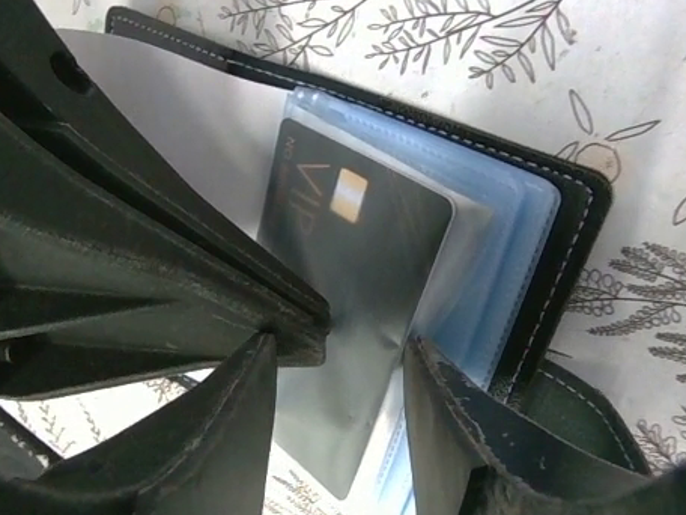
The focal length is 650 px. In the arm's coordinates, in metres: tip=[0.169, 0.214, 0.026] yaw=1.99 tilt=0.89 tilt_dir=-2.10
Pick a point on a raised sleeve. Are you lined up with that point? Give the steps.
Raised sleeve: at (360, 398)
Going straight down, the gripper lands at: (359, 342)
Gap right in the picture ≈ -0.001 m
Gap up in the picture ≈ -0.014 m
Picture right, in the arm's axes = (cos(yaw), sin(yaw)) = (cos(1.99), sin(1.99)) = (-0.407, 0.913)
Picture up, in the arm's axes = (-sin(yaw), cos(yaw)) = (-0.913, -0.407)
Move = gap right · picture right + gap up · picture up = -0.001 · (-0.407, 0.913) + (-0.014) · (-0.913, -0.407) = (0.013, 0.005) m
Goal = tip + move = (0.169, 0.214) + (0.013, 0.005) = (0.182, 0.219) m
Length of the move = √(0.013² + 0.005²) = 0.014 m
Lined up (within 0.02 m)? 0.014 < 0.02, so yes
